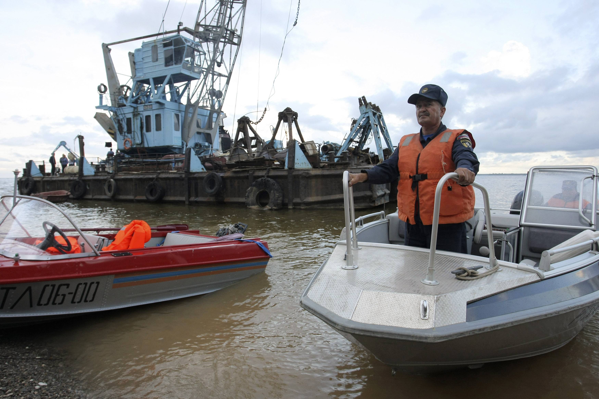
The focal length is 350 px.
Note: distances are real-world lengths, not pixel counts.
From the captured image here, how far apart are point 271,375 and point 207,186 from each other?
13.8m

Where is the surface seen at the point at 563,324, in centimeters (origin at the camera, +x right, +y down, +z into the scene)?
(182, 86, 241)

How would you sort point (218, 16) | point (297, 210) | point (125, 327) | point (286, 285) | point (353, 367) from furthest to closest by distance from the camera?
point (218, 16), point (297, 210), point (286, 285), point (125, 327), point (353, 367)

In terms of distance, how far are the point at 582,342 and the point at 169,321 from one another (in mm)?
4082

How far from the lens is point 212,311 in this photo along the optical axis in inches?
163

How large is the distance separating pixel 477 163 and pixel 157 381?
9.57ft

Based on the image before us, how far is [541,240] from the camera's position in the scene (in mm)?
3484

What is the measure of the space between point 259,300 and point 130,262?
1.59 meters

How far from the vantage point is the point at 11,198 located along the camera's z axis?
386 cm

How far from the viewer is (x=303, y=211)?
13000mm

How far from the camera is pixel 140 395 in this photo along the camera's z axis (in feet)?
8.57

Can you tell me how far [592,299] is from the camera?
90.4 inches

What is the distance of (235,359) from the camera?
3.08 m

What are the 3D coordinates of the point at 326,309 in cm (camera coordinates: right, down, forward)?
(17, 68, 216)

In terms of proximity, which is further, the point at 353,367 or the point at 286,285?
the point at 286,285

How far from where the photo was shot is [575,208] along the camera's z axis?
357 centimetres

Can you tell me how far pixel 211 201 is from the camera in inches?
631

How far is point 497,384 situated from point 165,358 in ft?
8.87

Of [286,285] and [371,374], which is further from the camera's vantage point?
[286,285]

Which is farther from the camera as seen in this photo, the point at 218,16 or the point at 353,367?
the point at 218,16

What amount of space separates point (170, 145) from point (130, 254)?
1917 cm

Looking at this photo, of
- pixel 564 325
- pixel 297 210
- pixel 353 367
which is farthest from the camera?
pixel 297 210

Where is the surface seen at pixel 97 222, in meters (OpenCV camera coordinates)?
(-6.91, 0.77, 12.00)
